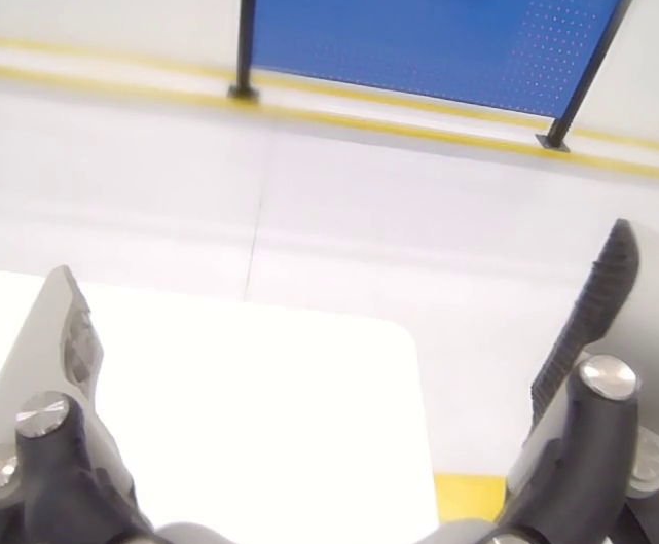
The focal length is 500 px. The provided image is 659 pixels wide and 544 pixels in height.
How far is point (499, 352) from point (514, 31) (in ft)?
4.534

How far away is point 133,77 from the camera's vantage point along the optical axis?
2.002 metres

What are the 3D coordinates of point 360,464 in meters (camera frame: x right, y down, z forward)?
(0.024, 0.151, 0.395)

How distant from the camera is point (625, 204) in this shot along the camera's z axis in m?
1.919

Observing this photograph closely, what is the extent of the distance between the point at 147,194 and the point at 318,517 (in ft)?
4.545

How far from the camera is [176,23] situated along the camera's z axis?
6.379 ft

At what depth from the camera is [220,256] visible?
56.03 inches

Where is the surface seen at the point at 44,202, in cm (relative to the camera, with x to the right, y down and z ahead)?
(-85.3, -20.8, 147.8)

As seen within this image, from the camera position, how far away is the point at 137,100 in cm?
189.7

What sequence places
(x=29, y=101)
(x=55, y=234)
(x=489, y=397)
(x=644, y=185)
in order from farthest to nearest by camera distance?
(x=644, y=185) → (x=29, y=101) → (x=55, y=234) → (x=489, y=397)

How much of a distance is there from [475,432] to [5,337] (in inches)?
39.76

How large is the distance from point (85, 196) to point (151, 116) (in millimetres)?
487

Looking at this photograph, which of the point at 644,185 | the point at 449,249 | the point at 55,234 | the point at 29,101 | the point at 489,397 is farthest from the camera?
the point at 644,185

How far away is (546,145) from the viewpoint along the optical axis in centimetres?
218.5

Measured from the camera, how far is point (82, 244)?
1.382m

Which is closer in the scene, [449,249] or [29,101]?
[449,249]

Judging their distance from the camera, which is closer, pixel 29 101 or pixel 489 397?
pixel 489 397

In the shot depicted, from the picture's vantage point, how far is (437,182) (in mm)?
1823

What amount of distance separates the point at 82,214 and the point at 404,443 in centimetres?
135.2

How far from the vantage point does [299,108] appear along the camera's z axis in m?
2.026

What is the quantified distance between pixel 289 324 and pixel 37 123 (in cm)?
169.4

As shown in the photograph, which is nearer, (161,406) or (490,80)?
(161,406)

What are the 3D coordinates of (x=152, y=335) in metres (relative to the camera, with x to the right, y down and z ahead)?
(-0.158, 0.057, 0.449)
